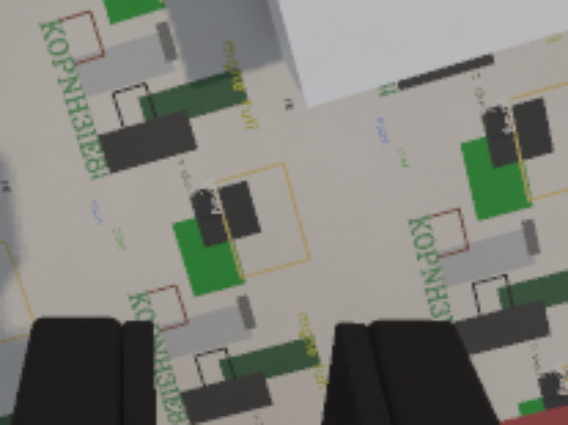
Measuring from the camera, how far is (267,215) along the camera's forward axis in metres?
0.225

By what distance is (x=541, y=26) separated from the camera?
177mm

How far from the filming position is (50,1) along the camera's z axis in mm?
209

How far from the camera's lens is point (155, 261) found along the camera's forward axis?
0.740ft

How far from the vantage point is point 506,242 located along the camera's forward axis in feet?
0.756

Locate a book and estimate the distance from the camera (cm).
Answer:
[130, 135], 21.8 cm

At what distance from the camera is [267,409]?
237mm

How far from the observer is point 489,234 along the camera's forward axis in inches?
9.04

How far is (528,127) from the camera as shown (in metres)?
0.224
